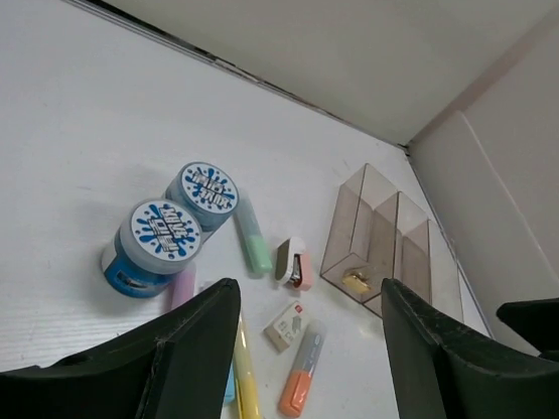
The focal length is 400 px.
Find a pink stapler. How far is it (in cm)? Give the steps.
Position in the image: (294, 269)
Edges: (294, 237), (294, 287)
Apparent size = 287 − 237 = 50 px
Actual size ≈ 6.2 cm
Distance = focal length × actual size / apparent size = 400 × 6.2 / 50 = 49.6 cm
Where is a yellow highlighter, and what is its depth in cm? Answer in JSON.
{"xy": [252, 417], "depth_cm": 34.9}
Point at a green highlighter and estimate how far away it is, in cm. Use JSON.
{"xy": [254, 241], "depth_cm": 45.7}
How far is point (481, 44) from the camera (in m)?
0.799
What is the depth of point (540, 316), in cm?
29.0
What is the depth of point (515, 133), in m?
0.847
